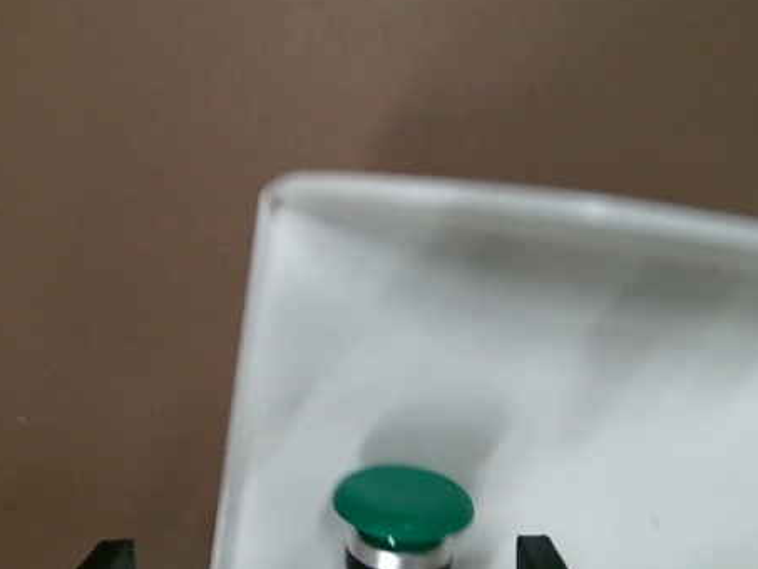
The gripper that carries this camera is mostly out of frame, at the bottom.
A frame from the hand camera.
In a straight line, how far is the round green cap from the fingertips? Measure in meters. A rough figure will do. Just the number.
0.06

